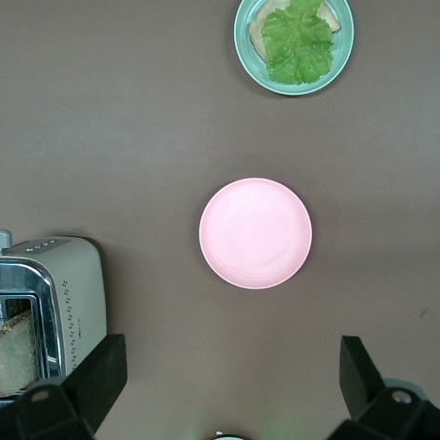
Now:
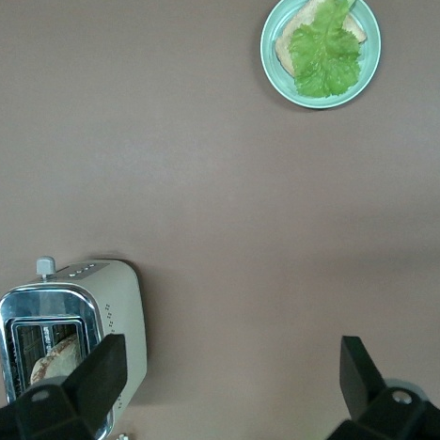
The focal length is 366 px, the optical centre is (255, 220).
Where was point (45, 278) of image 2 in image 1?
[0, 252]
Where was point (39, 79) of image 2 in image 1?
[1, 45]
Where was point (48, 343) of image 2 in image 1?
[0, 318]
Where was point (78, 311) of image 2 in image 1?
[33, 286]
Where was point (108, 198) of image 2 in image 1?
[72, 174]
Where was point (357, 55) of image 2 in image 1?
[330, 44]
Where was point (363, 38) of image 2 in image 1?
[337, 27]
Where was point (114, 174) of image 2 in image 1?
[79, 150]
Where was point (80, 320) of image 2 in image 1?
[34, 295]
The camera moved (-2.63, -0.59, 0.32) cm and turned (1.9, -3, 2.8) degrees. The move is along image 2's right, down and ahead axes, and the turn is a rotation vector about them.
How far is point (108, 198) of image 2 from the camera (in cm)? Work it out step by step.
Match in image 1: (72, 174)
Lens distortion: small
Without the rotation = (72, 174) rotated by (-1.9, 3, -2.8) degrees = (94, 196)
Disparity in x = 94 - 108 = -14 px
Pixels from centre = 94 - 255 = -161 px
Depth = (focal length × move right - pixels from centre × move ahead) / disparity = (366 × (-2.63) - (-161) × 0.32) / (-14) = (-962.58 - (-51.52)) / (-14) = -911.06 / (-14) = 65.1 cm
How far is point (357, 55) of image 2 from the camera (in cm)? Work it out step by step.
Match in image 1: (330, 44)
Lens distortion: small
Without the rotation = (330, 44) rotated by (-1.9, 3, -2.8) degrees = (340, 53)
Disparity in x = 340 - 357 = -17 px
Pixels from centre = 340 - 255 = 85 px
Depth = (focal length × move right - pixels from centre × move ahead) / disparity = (366 × (-2.63) - 85 × 0.32) / (-17) = (-962.58 - 27.2) / (-17) = -989.78 / (-17) = 58.2 cm
